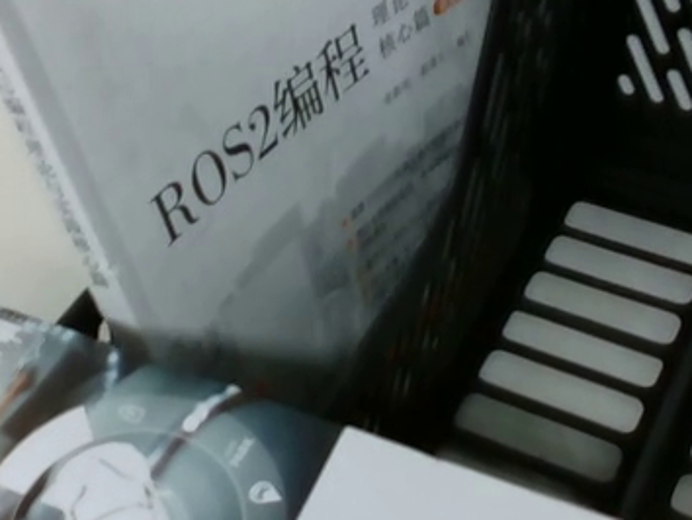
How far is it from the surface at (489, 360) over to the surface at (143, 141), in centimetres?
22.3 centimetres
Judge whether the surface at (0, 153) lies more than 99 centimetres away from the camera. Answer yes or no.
no
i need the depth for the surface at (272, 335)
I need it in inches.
14.2 inches
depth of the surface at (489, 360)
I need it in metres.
0.463 metres
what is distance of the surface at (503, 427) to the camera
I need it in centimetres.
44.2 centimetres
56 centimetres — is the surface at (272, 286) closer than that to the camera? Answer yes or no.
yes
